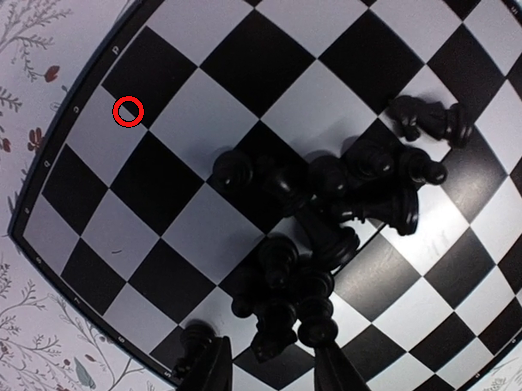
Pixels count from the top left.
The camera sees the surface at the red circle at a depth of 4.1 inches.
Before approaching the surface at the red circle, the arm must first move 2.3 inches to the left and 2.9 inches up.
